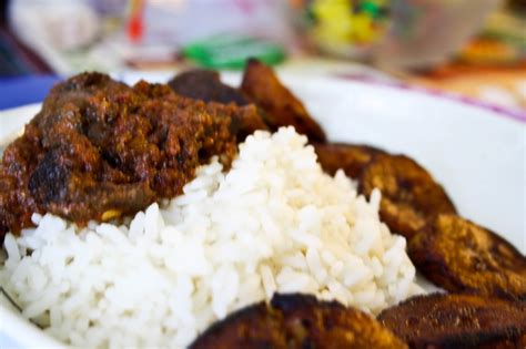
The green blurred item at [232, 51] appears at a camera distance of 753 mm.
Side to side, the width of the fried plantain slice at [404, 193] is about 32 mm.
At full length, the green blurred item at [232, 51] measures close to 77 mm.
